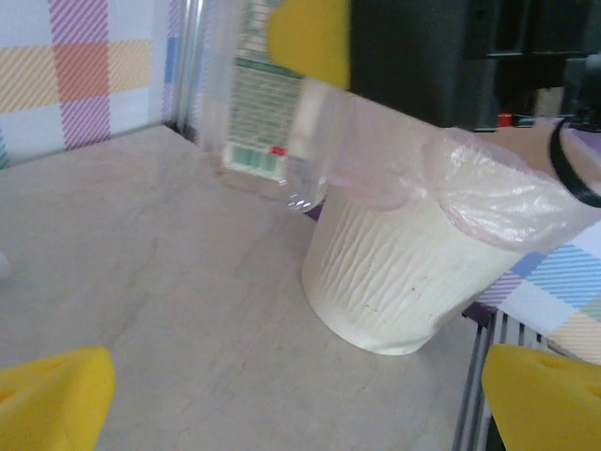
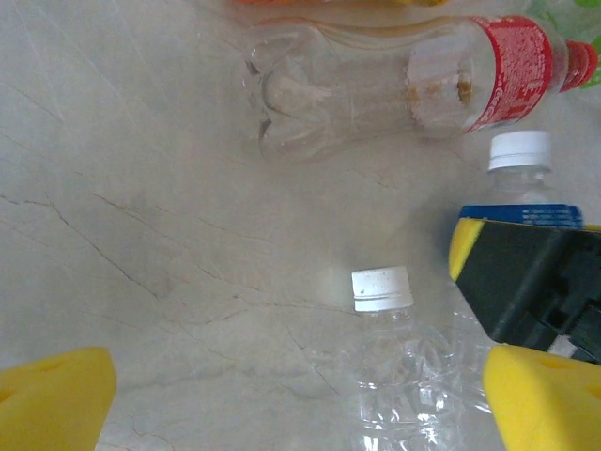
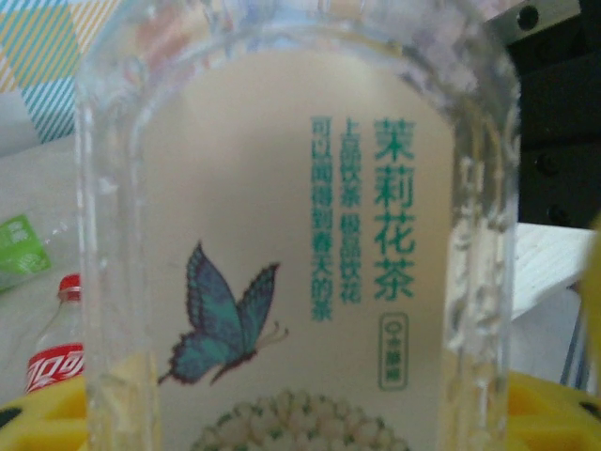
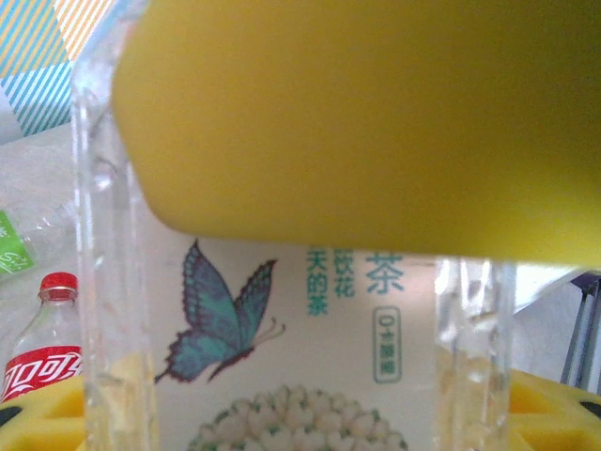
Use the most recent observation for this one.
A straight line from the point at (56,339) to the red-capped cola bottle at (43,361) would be 58 millimetres long.
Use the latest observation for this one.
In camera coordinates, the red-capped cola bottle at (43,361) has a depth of 269 millimetres.
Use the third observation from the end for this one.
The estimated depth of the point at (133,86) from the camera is 167 millimetres.
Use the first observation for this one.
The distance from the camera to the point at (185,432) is 348 millimetres.
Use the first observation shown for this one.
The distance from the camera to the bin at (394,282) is 398 millimetres.
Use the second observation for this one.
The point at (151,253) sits 171 millimetres from the camera.
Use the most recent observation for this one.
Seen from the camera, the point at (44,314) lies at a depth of 328 millimetres.
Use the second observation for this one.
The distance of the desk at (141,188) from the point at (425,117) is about 150 millimetres.
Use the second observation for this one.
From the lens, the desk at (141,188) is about 169 millimetres away.
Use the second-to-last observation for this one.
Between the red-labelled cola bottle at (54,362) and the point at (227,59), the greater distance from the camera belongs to the red-labelled cola bottle at (54,362).
